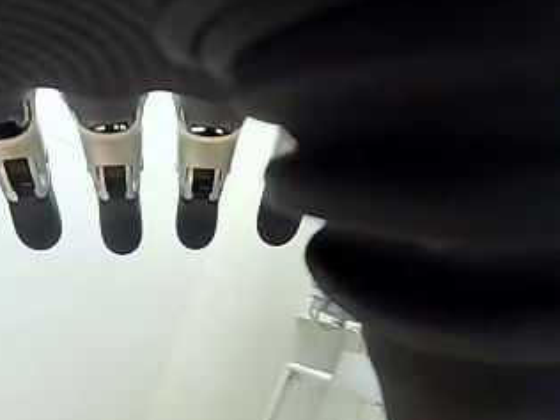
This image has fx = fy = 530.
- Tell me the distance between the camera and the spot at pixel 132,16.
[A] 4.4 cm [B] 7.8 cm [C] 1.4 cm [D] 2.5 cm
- B
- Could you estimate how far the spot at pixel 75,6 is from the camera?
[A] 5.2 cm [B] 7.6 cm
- B
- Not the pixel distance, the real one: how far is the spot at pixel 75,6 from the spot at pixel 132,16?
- 0.8 cm
